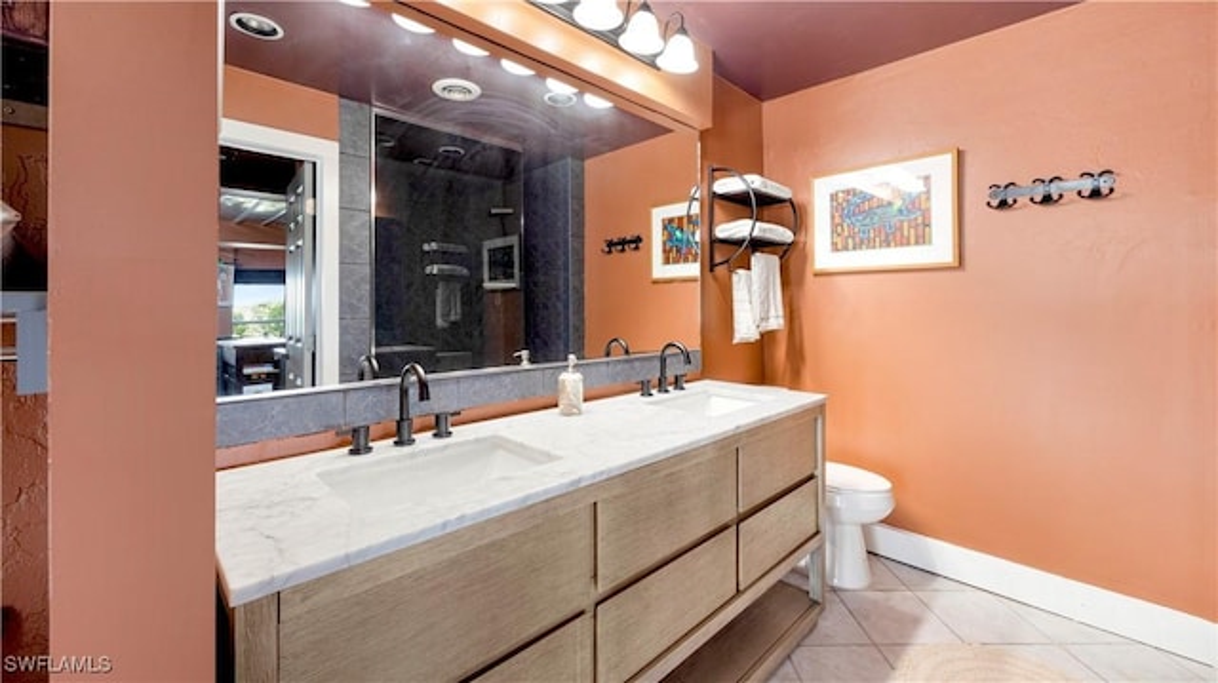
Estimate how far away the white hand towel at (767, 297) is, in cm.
246.3
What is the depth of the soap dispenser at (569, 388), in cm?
160.6
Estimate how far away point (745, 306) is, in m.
2.377
